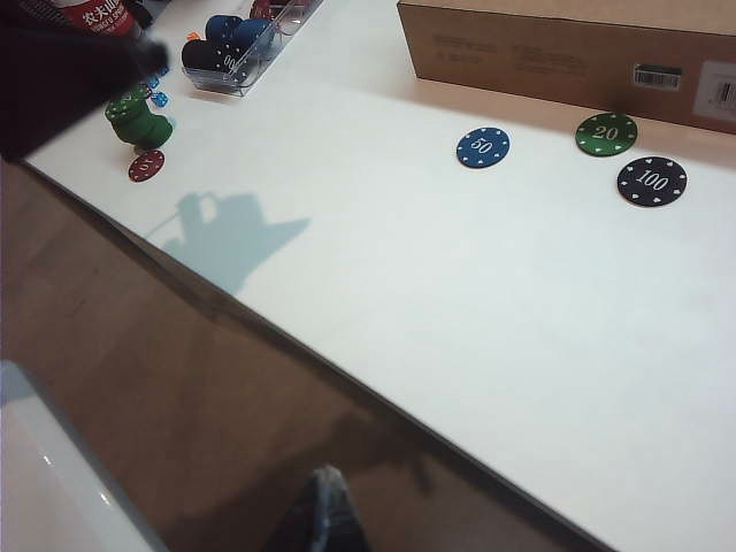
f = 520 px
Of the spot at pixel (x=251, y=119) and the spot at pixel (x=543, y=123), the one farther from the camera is the spot at pixel (x=251, y=119).
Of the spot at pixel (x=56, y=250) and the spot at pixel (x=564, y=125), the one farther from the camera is the spot at pixel (x=56, y=250).
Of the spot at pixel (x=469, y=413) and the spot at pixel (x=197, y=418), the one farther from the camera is the spot at pixel (x=197, y=418).
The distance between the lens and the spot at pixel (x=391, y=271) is 352 millimeters.
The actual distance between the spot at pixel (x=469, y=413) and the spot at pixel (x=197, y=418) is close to 929 millimeters.
